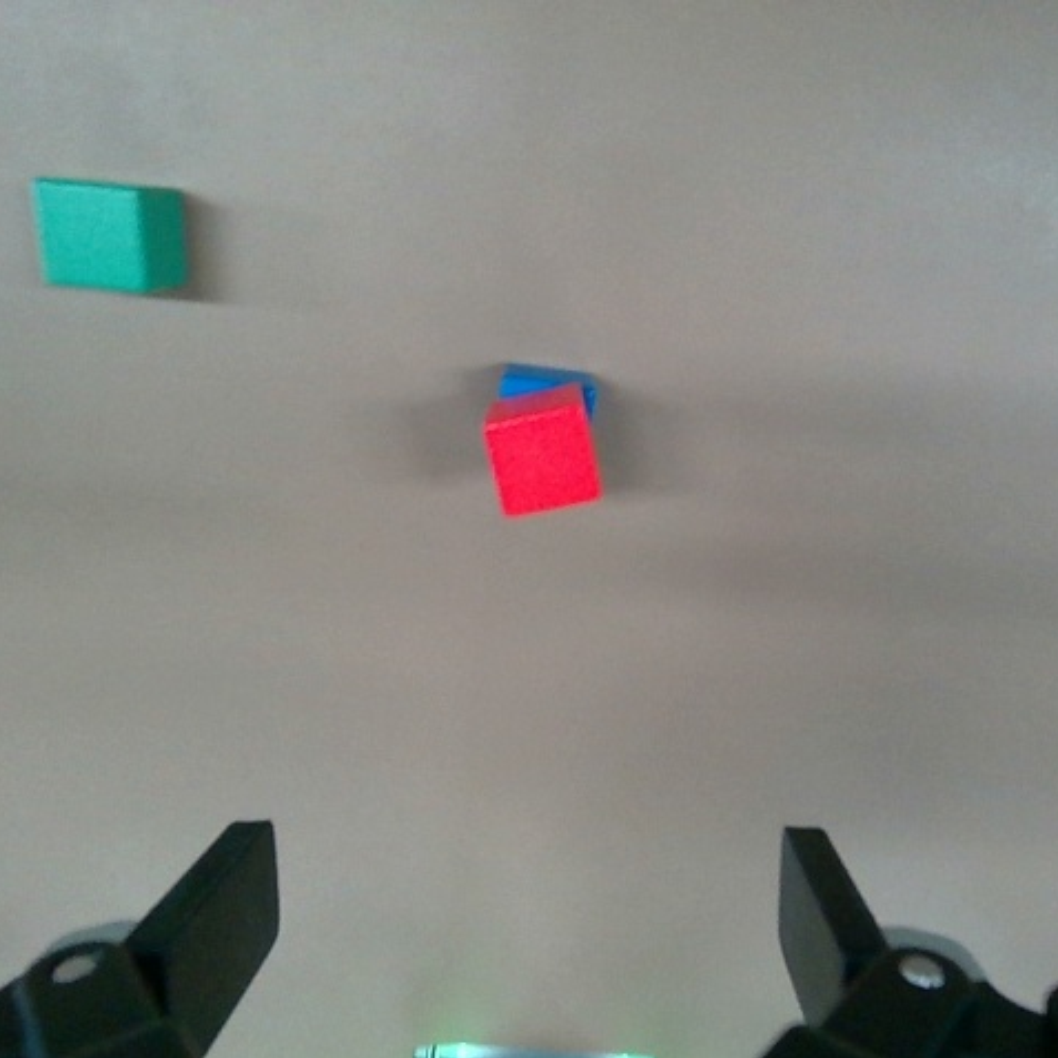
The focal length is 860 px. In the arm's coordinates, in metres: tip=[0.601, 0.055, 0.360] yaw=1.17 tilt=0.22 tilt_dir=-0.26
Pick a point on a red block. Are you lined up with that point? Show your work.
Red block: at (537, 433)
Where the gripper would land: (549, 477)
Error right in the image ~ -0.005 m
Error up in the image ~ 0.023 m
Image right, in the arm's axes = (cos(yaw), sin(yaw)) = (cos(1.17), sin(1.17)) = (0.390, 0.921)
Image up, in the arm's axes = (-sin(yaw), cos(yaw)) = (-0.921, 0.390)
Move = error right * image right + error up * image up = -0.005 * (0.390, 0.921) + 0.023 * (-0.921, 0.390) = (-0.023, 0.004) m
New position = tip + move = (0.601, 0.055) + (-0.023, 0.004) = (0.578, 0.059) m
Length of the move = sqrt((-0.023)**2 + 0.004**2) = 0.023 m
Lined up (within 0.02 m)? 0.023 >= 0.02, so no
